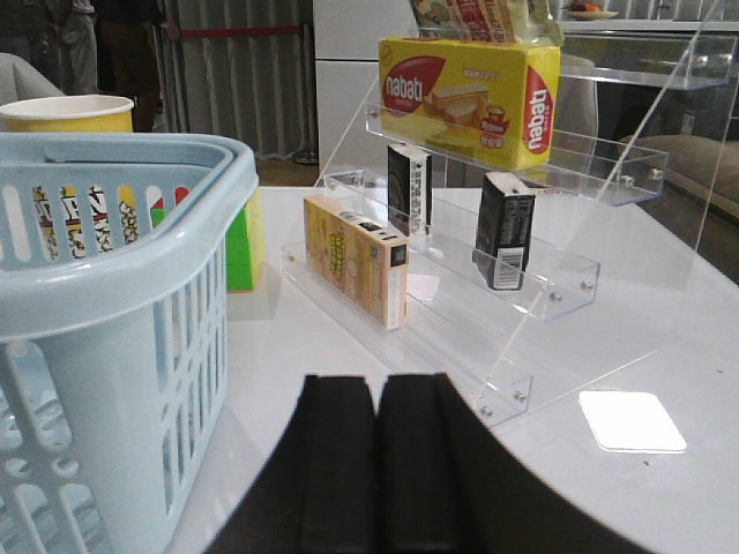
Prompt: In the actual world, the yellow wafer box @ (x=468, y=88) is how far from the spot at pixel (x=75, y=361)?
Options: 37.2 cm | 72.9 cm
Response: 37.2 cm

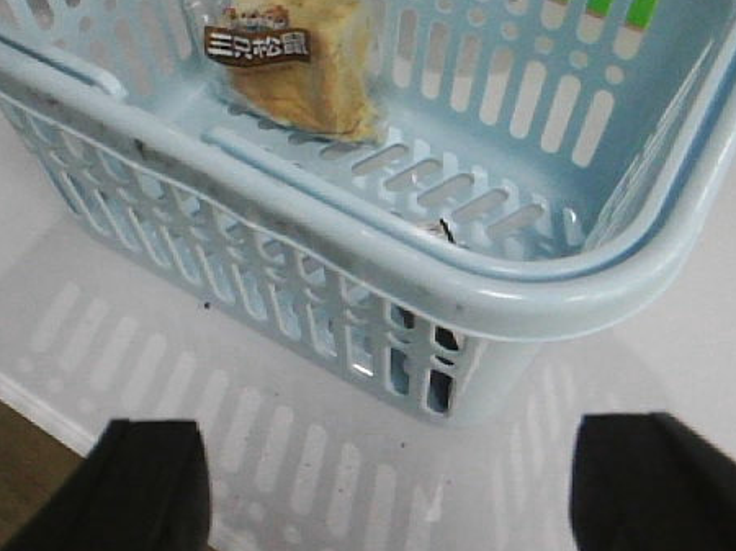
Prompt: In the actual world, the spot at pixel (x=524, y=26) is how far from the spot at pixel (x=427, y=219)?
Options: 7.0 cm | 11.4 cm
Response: 11.4 cm

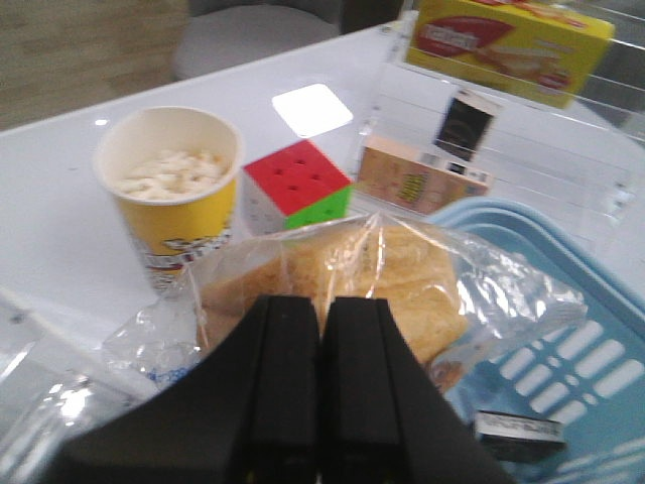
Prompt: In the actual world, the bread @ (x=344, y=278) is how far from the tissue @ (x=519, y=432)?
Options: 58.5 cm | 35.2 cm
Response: 35.2 cm

